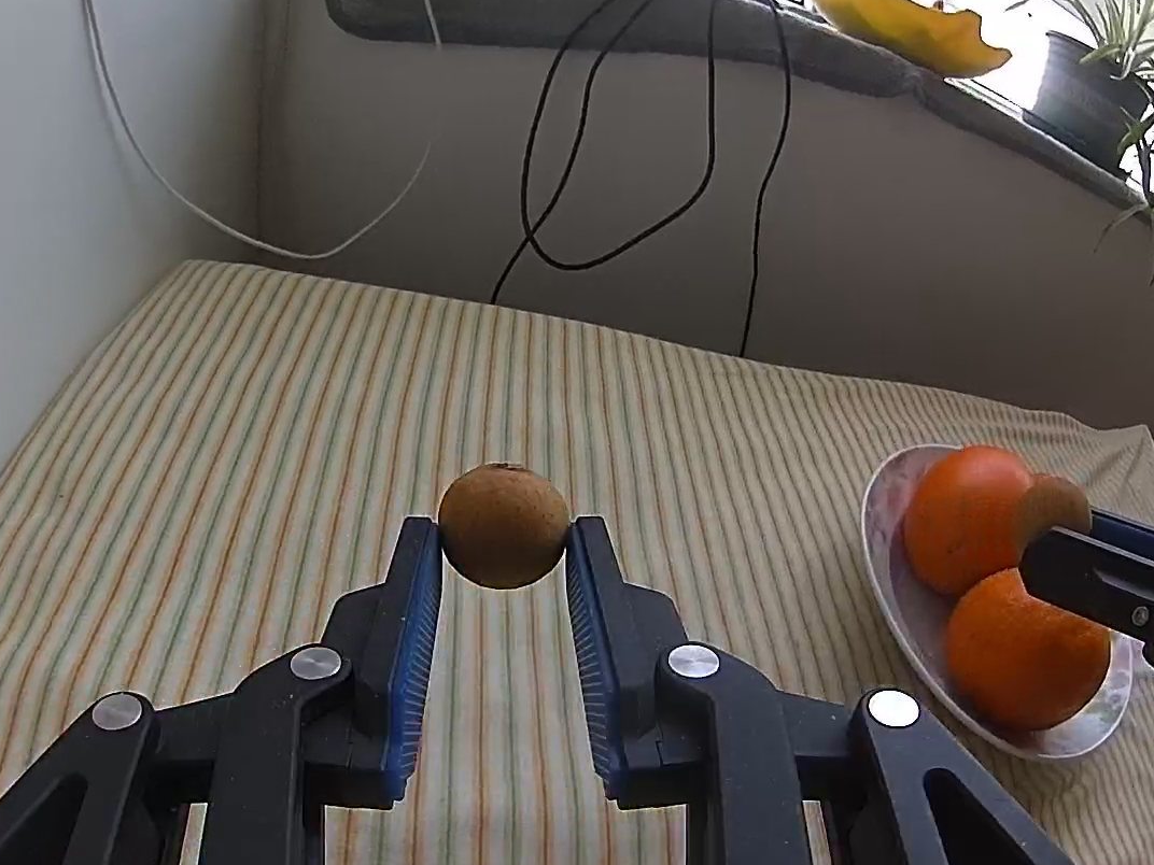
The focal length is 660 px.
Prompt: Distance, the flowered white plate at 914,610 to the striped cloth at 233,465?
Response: Roughly 295 millimeters.

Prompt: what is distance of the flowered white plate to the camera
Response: Roughly 228 millimeters.

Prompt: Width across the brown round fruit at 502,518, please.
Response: Roughly 23 millimeters.

